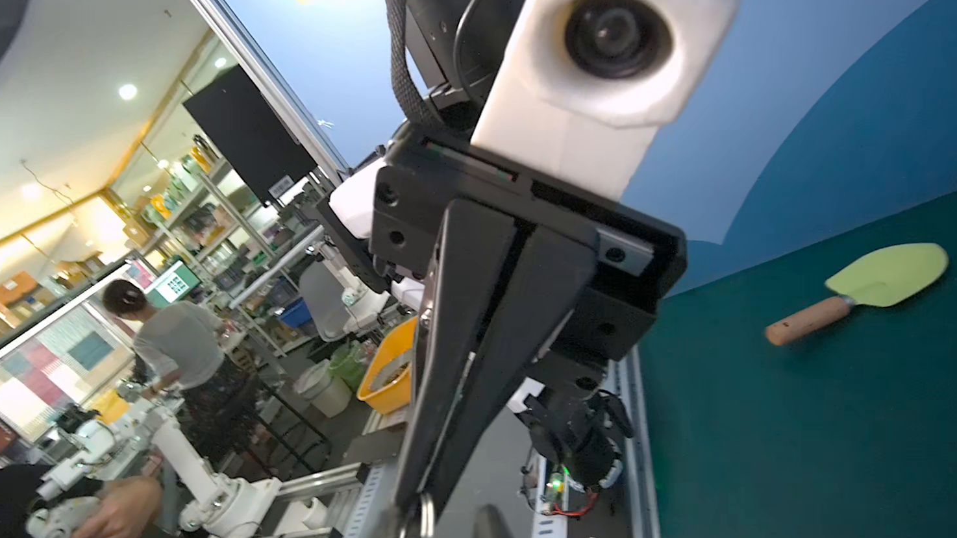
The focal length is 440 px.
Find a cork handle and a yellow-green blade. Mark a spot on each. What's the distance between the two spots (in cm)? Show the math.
Cork handle: at (828, 309), depth ≈ 47.7 cm
Yellow-green blade: at (893, 272), depth ≈ 48.0 cm
Difference across the image ≈ 8.3 cm
Depth difference = 48.0 − 47.7 = 0.3 cm
Total distance = √(difference across the image² + depth difference²) = √(8.3² + 0.3²) = 8.3 cm
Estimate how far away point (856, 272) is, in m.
0.505
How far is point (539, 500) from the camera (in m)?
0.552
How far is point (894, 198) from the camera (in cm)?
54.8
